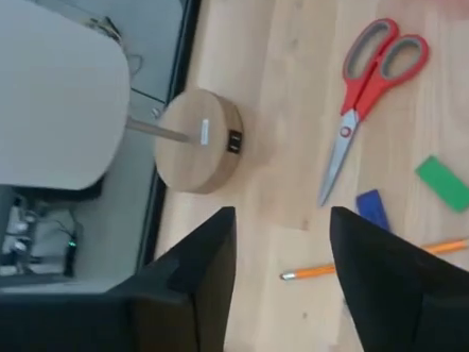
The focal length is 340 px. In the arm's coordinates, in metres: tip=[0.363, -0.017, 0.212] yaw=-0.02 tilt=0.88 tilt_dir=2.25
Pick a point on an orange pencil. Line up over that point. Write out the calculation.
Orange pencil: at (452, 246)
Spot straight below the gripper: (433, 247)
Gap right in the picture ≈ 0.014 m
Gap up in the picture ≈ 0.000 m
Picture right, in the arm's axes = (cos(yaw), sin(yaw)) = (cos(-0.02), sin(-0.02)) = (1.000, -0.020)
Picture up, in the arm's axes = (-sin(yaw), cos(yaw)) = (0.020, 1.000)
Move = gap right × picture right + gap up × picture up = 0.014 × (1.000, -0.020) + 0.000 × (0.020, 1.000) = (0.014, 0.000) m
New position = tip + move = (0.363, -0.017) + (0.014, 0.000) = (0.377, -0.017) m
Length of the move = √(0.014² + 0.000²) = 0.014 m
Lined up already (within 0.02 m)? 0.014 < 0.02, so yes
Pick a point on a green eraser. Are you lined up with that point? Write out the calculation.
Green eraser: at (439, 178)
Spot straight below the gripper: (433, 247)
Gap right in the picture ≈ 0.013 m
Gap up in the picture ≈ 0.054 m
Picture right, in the arm's axes = (cos(yaw), sin(yaw)) = (cos(-0.02), sin(-0.02)) = (1.000, -0.020)
Picture up, in the arm's axes = (-sin(yaw), cos(yaw)) = (0.020, 1.000)
Move = gap right × picture right + gap up × picture up = 0.013 × (1.000, -0.020) + 0.054 × (0.020, 1.000) = (0.014, 0.054) m
New position = tip + move = (0.363, -0.017) + (0.014, 0.054) = (0.377, 0.037) m
Length of the move = √(0.014² + 0.054²) = 0.056 m
Lined up (within 0.02 m)? 0.056 ≥ 0.02, so no
